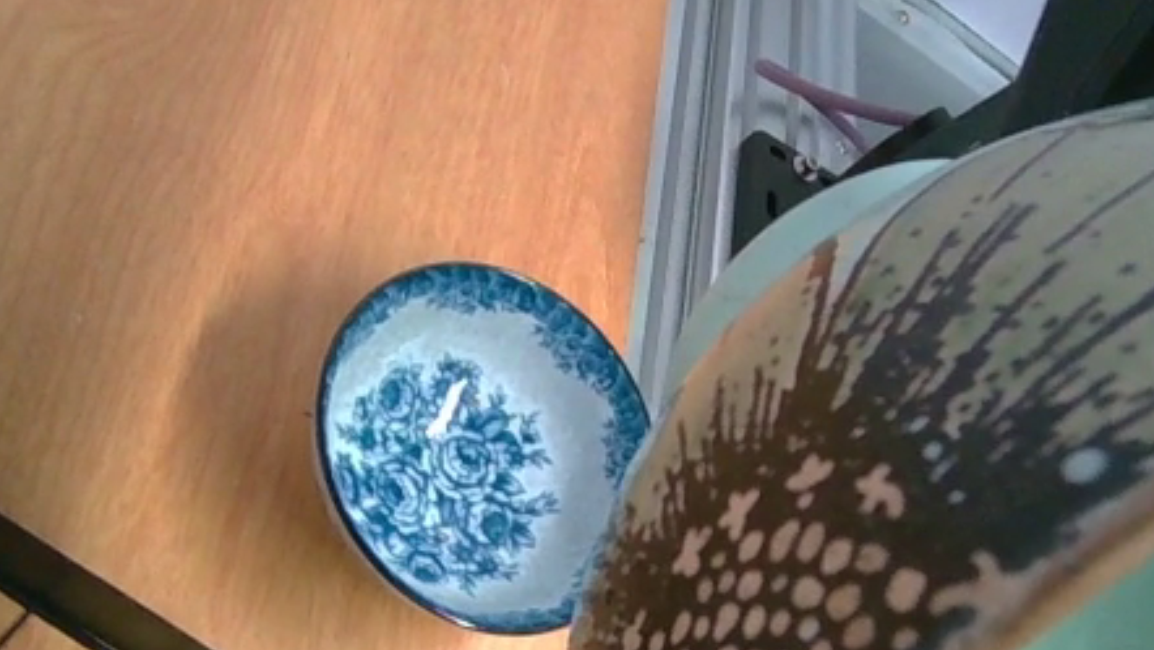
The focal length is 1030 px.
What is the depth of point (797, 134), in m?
0.54
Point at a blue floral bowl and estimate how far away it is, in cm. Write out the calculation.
Pixel: (484, 421)
Endpoints: (408, 595), (531, 279)
Size in pixels = √((531 − 408)² + (595 − 279)²) = 339 px
Actual size ≈ 10.9 cm
Depth = focal length × actual size ÷ size in pixels = 1030 × 10.9 ÷ 339 = 33.1 cm
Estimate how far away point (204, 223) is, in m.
0.34
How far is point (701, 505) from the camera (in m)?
0.07
